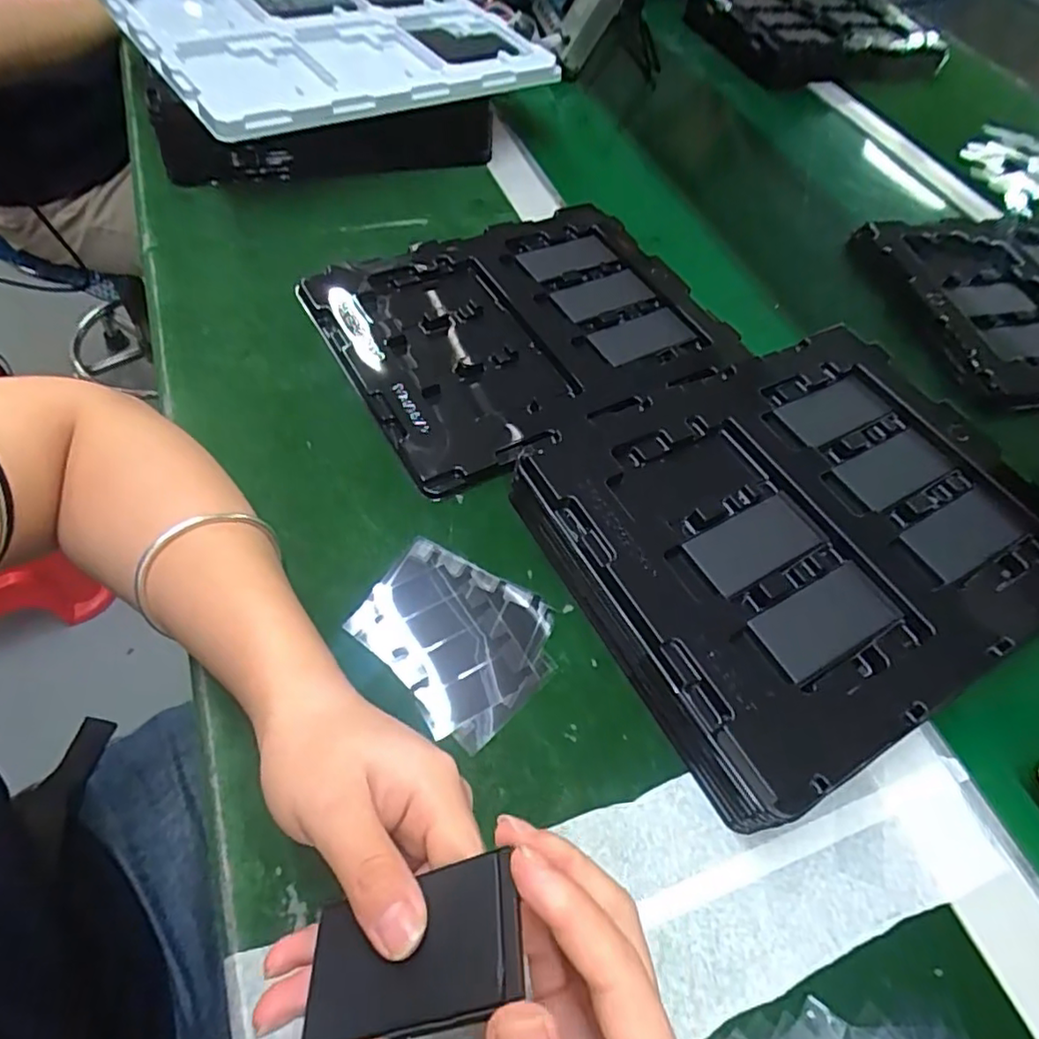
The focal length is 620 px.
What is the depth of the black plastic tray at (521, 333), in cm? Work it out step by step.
Edge pixels: (365, 404), (666, 265)
Real size: about 24.9 cm
Size in pixels = sqrt((666 - 365)^2 + (404 - 265)^2) = 332 px
Depth = focal length * real size / size in pixels = 620 * 24.9 / 332 = 46.5 cm
